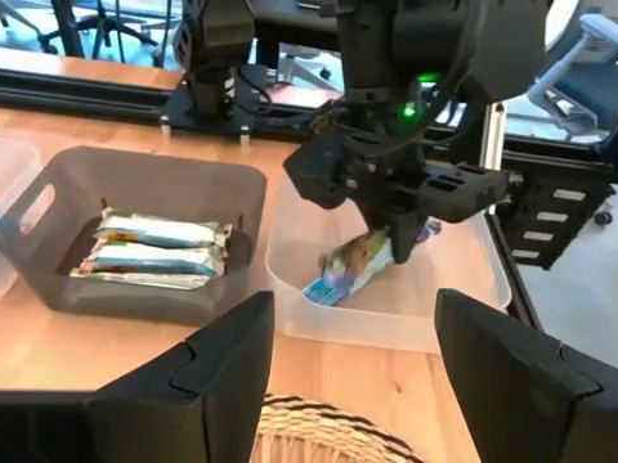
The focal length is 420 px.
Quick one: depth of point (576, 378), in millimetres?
60 millimetres.
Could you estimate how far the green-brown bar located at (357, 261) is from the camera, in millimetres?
361 millimetres.
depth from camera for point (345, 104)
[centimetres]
31.3 centimetres.
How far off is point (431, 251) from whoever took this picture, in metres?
0.457 metres.
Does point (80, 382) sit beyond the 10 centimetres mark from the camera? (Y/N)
Y.
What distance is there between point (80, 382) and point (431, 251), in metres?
0.354 metres.
